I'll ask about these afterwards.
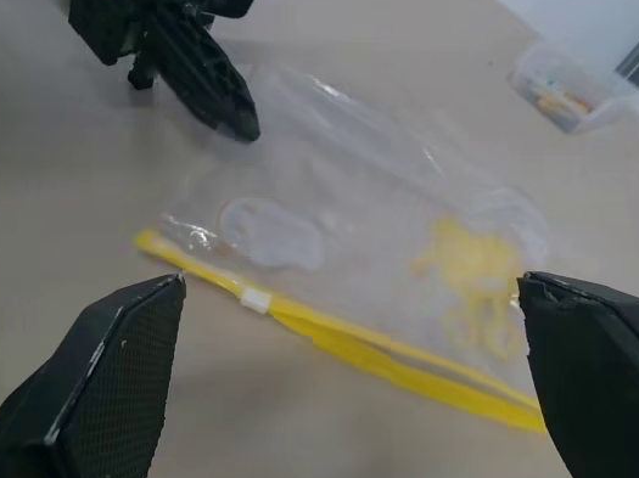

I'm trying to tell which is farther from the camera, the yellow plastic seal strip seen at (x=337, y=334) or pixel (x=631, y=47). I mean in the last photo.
pixel (x=631, y=47)
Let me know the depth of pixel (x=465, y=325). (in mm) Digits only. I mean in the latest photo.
252
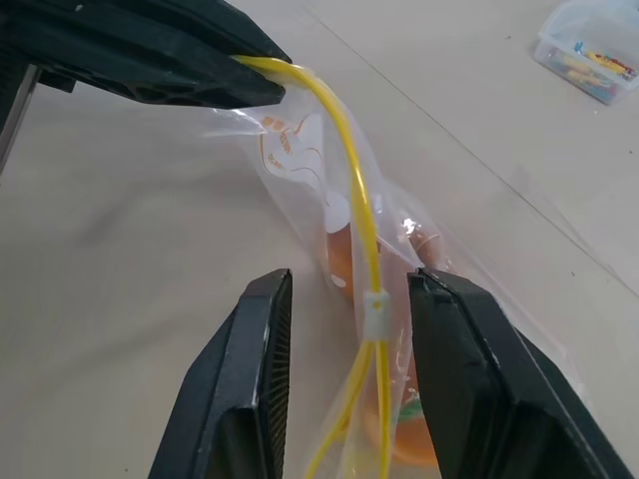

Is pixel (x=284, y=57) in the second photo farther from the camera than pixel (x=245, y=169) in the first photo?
no
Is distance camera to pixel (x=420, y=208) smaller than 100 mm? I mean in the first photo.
no
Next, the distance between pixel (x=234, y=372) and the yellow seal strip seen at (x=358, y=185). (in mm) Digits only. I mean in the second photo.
55
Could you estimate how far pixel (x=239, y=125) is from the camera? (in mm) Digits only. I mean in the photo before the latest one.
258
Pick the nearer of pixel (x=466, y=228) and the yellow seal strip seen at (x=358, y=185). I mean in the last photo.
yellow seal strip seen at (x=358, y=185)
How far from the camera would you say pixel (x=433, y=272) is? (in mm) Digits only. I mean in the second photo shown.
90
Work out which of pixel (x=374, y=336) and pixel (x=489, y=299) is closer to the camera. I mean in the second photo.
pixel (x=489, y=299)
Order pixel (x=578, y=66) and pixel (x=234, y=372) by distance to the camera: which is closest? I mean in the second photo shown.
pixel (x=234, y=372)
